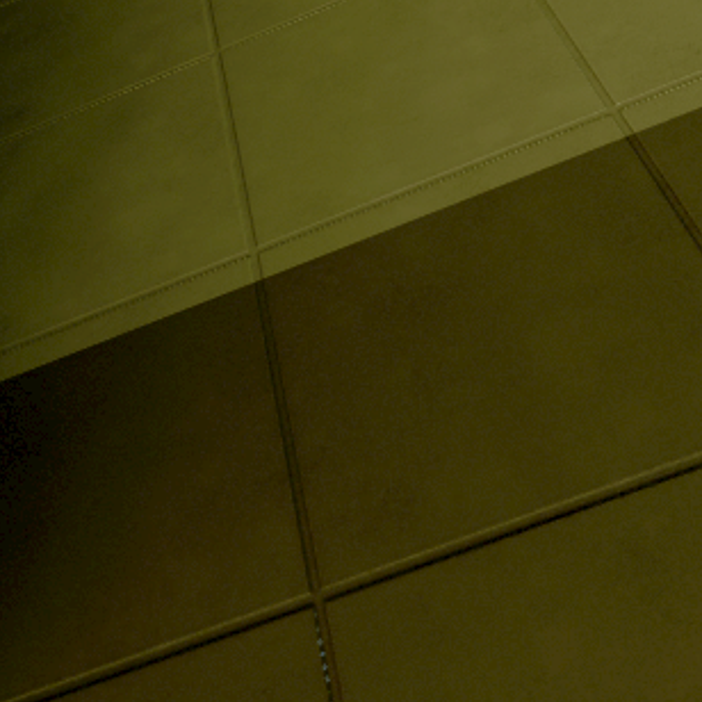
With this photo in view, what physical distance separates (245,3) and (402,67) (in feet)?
1.35

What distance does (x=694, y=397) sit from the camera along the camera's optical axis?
0.68m

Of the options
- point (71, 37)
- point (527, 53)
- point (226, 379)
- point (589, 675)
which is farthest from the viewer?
point (71, 37)

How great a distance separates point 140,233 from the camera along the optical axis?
1.13 metres

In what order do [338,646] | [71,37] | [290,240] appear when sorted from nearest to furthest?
[338,646] < [290,240] < [71,37]

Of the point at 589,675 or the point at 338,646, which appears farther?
the point at 338,646

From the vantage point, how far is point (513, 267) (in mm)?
853

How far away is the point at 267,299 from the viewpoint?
37.8 inches

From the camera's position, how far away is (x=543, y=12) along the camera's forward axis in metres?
1.12

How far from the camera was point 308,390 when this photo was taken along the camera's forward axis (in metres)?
0.85

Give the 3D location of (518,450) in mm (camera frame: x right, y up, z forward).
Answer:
(169, -101, 710)

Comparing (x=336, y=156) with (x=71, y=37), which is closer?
(x=336, y=156)

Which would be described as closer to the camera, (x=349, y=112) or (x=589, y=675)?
(x=589, y=675)

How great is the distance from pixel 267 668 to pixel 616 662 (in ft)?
1.05

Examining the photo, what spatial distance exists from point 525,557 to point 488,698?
131 millimetres

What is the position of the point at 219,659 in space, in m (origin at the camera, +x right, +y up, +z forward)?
(-0.12, -0.30, 0.69)

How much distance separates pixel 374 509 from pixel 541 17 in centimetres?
79

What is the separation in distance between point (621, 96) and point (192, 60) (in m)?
0.75

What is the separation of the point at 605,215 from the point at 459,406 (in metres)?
0.30

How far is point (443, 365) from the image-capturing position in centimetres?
80

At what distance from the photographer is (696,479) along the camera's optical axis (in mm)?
627

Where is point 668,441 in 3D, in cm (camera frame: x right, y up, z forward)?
(30, -9, 66)

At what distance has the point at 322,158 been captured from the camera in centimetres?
109
